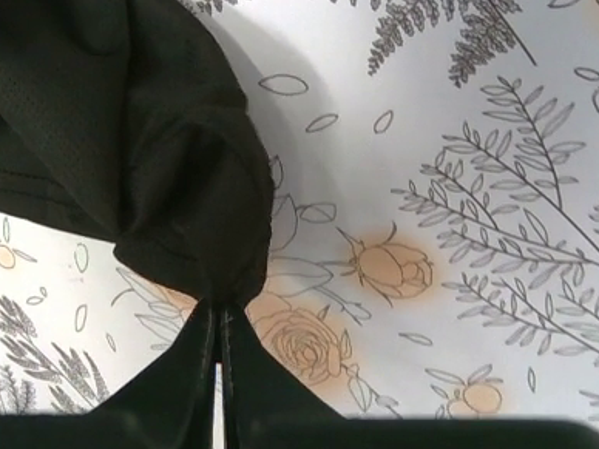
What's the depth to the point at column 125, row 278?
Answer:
191 mm.
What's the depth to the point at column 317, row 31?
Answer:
145 mm.
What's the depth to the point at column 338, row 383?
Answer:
184 mm.
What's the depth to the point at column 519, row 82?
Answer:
139 mm.
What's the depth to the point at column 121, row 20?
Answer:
149 mm.
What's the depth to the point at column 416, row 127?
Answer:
148 mm.
